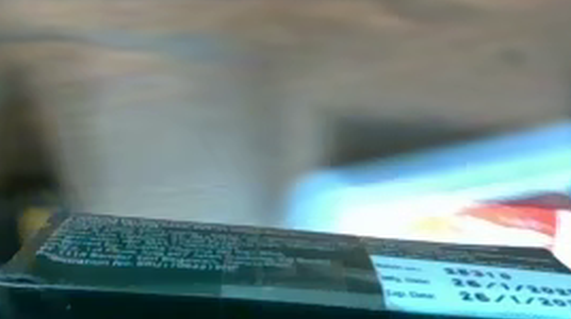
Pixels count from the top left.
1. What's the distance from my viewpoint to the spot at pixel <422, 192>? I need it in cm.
roughly 26.9 cm
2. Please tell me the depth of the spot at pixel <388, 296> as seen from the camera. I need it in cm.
roughly 6.6 cm
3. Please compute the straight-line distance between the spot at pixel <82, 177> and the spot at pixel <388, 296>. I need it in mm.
roughly 204 mm
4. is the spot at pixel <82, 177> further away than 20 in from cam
no
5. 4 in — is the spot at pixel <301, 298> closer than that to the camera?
yes
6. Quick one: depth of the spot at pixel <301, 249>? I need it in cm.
roughly 7.8 cm
